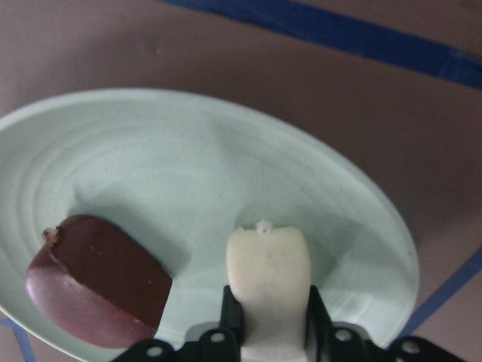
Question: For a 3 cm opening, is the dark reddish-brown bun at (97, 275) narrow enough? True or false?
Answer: False.

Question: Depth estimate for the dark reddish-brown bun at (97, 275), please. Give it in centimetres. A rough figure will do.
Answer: 14

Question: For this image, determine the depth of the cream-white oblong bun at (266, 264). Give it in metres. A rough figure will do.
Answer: 0.14

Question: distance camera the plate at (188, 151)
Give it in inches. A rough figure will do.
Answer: 5

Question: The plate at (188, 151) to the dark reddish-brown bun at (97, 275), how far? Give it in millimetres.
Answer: 64

